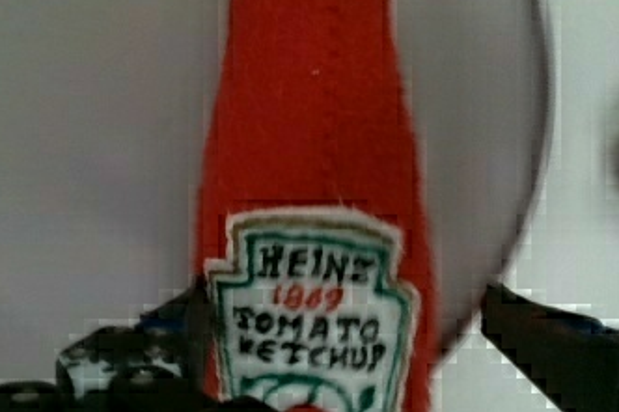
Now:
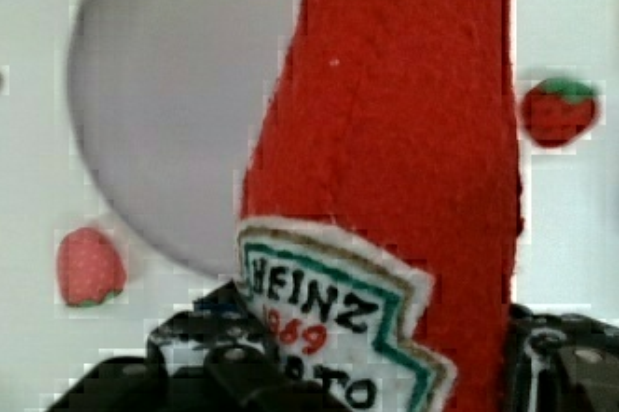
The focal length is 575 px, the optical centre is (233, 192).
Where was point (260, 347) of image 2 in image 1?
on the gripper
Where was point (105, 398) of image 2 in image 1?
on the gripper
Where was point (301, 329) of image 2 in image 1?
moved
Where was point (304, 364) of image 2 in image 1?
moved
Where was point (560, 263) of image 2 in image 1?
out of view
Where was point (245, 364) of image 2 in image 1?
on the gripper
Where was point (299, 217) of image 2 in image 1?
moved
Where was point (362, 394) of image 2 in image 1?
moved
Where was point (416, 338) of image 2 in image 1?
moved
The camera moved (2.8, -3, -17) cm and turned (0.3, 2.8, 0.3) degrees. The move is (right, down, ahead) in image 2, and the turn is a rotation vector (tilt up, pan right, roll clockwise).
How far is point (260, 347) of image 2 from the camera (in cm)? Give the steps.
In image 1: it moves with the camera, so can't triangulate
Depth: about 11.4 cm
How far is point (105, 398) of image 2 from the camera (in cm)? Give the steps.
In image 1: it moves with the camera, so can't triangulate
Depth: about 9.5 cm
